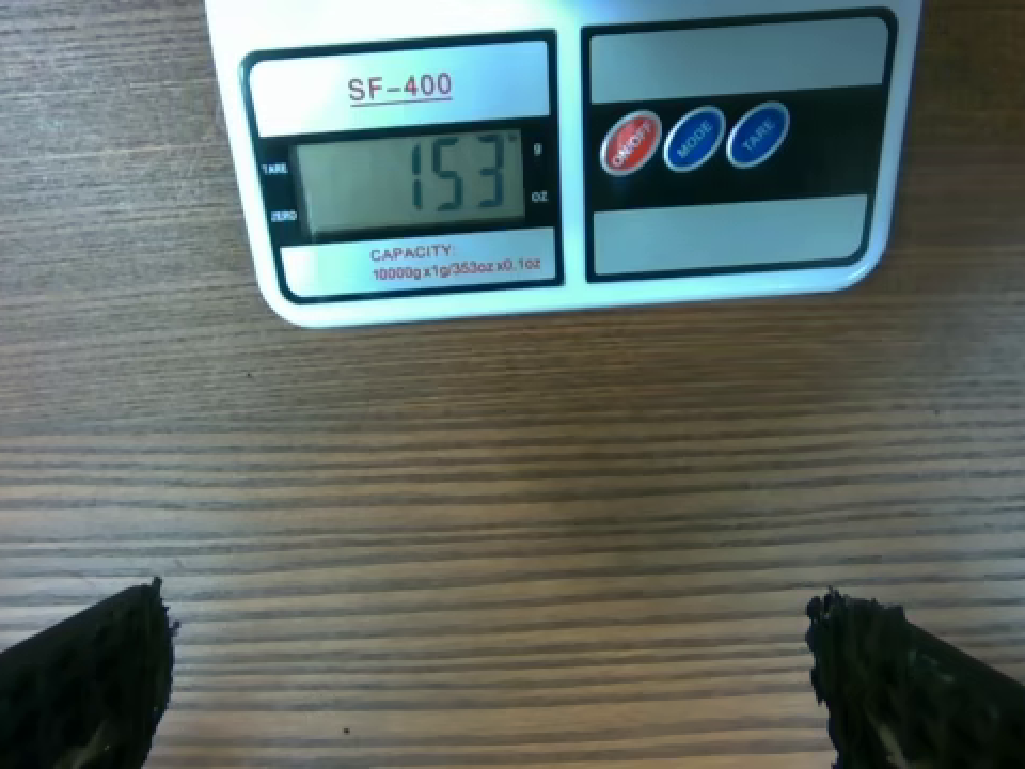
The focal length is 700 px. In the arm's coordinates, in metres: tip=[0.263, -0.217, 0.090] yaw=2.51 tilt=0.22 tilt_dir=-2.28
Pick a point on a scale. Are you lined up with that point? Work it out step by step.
Scale: pixel (517, 157)
Going straight down, the gripper lands at: (499, 421)
Error right in the image ≈ 0.003 m
Error up in the image ≈ 0.069 m
Image right, in the arm's axes = (cos(yaw), sin(yaw)) = (cos(2.51), sin(2.51)) = (-0.807, 0.590)
Image up, in the arm's axes = (-sin(yaw), cos(yaw)) = (-0.590, -0.807)
Move = error right · image right + error up · image up = 0.003 · (-0.807, 0.590) + 0.069 · (-0.590, -0.807) = (-0.043, -0.054) m
Target = tip + move = (0.263, -0.217) + (-0.043, -0.054) = (0.220, -0.271) m
Length of the move = √((-0.043)² + (-0.054)²) = 0.069 m
Lined up (within 0.02 m)? 0.069 ≥ 0.02, so no
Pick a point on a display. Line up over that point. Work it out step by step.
Display: pixel (443, 180)
Going straight down, the gripper lands at: (499, 421)
Error right in the image ≈ -0.014 m
Error up in the image ≈ 0.063 m
Image right, in the arm's axes = (cos(yaw), sin(yaw)) = (cos(2.51), sin(2.51)) = (-0.807, 0.590)
Image up, in the arm's axes = (-sin(yaw), cos(yaw)) = (-0.590, -0.807)
Move = error right · image right + error up · image up = -0.014 · (-0.807, 0.590) + 0.063 · (-0.590, -0.807) = (-0.026, -0.059) m
Target = tip + move = (0.263, -0.217) + (-0.026, -0.059) = (0.237, -0.276) m
Length of the move = √((-0.026)² + (-0.059)²) = 0.064 m
Lined up before moving (within 0.02 m)? 0.064 ≥ 0.02, so no
